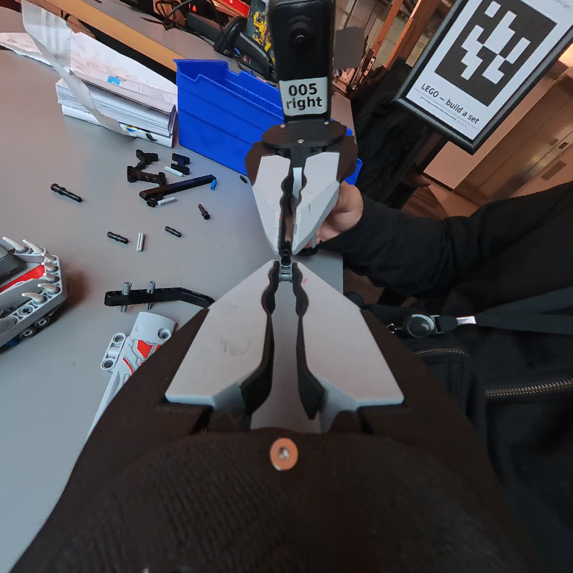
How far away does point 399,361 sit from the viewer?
0.074 m

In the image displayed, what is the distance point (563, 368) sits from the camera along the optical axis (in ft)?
0.679

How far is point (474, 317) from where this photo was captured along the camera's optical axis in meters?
0.247

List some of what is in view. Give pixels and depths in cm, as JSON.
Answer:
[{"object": "short black pin", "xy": [285, 252], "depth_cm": 14.5}, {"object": "blue bin", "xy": [223, 124], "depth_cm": 34.9}, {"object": "small grey connector", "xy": [285, 275], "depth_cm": 14.1}]

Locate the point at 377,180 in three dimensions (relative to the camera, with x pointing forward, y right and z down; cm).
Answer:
(106.1, 40.0, -46.8)

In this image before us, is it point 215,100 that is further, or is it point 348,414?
point 215,100

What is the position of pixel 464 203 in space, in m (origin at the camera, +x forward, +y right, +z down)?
(4.650, 3.443, -1.608)

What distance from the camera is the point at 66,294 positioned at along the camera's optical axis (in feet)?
0.499

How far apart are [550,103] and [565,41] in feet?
18.322

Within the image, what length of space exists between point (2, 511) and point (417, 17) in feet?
13.290

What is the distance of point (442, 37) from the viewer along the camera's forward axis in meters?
0.536

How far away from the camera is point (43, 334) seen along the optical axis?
0.149 meters

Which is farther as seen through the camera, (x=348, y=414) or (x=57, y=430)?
(x=57, y=430)

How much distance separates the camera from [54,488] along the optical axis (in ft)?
0.368

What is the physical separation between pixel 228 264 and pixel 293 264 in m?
0.142

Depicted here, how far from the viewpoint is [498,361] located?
232 mm

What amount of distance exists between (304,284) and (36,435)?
154mm

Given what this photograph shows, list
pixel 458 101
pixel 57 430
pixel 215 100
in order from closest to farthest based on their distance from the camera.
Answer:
pixel 57 430 < pixel 215 100 < pixel 458 101
